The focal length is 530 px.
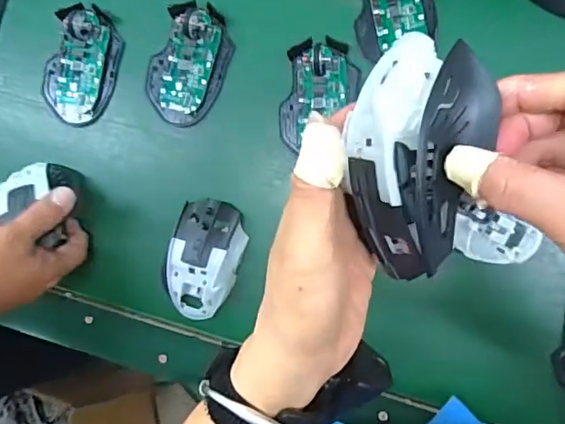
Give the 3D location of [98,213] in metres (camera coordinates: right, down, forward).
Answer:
(-0.186, 0.002, 0.547)

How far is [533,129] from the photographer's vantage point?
229mm

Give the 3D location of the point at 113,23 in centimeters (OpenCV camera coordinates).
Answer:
(-16.8, -18.9, 53.9)

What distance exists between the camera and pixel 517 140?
230 millimetres

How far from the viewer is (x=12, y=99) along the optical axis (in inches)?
22.20

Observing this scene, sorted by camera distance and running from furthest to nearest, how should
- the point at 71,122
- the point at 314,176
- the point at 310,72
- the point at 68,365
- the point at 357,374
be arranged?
the point at 68,365
the point at 71,122
the point at 310,72
the point at 357,374
the point at 314,176

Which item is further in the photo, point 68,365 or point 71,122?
point 68,365

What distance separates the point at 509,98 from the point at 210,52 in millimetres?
359

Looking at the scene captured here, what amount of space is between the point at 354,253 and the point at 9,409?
3.405 feet

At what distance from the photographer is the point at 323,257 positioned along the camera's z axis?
8.69 inches

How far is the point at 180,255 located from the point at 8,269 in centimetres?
14.0

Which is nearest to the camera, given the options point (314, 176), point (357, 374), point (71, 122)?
point (314, 176)

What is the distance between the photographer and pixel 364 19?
498mm

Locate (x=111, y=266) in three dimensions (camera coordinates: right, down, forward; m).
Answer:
(-0.176, 0.056, 0.558)

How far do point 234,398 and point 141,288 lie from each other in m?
0.335

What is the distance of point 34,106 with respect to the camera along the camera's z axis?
55.7 cm

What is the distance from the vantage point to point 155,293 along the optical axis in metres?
0.562

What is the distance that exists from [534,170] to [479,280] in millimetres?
335

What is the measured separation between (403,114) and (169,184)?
344 millimetres

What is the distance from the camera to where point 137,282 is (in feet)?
1.837

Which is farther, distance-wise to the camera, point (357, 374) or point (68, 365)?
point (68, 365)

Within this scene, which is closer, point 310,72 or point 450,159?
point 450,159

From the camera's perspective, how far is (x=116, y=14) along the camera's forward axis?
1.767 ft
